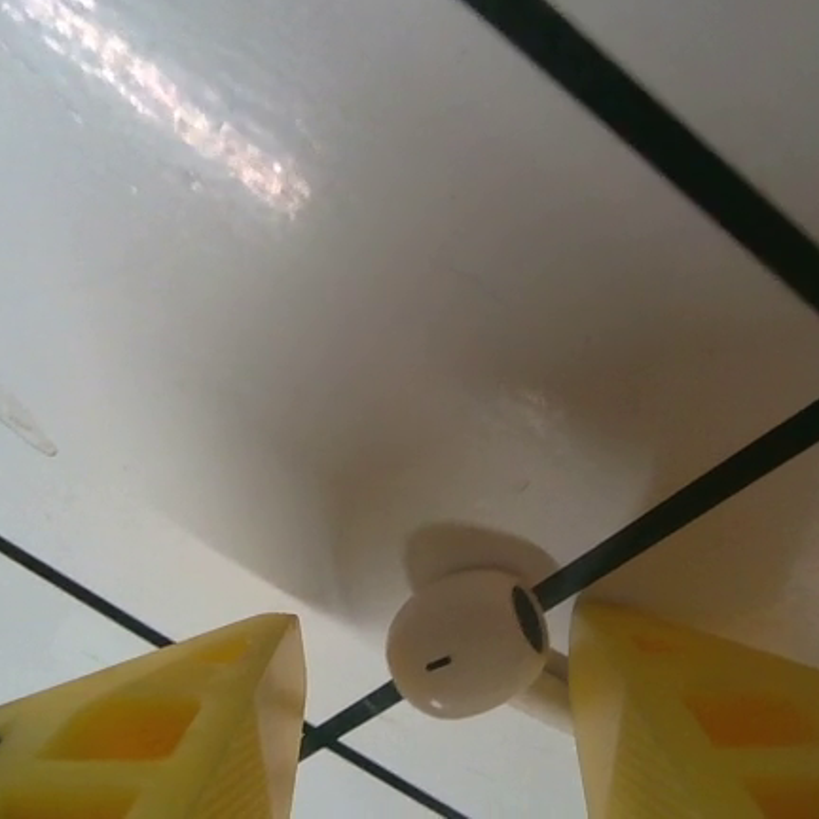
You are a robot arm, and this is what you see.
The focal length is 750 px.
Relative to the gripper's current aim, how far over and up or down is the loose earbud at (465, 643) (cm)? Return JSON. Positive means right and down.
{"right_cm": 0.3, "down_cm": -0.7}
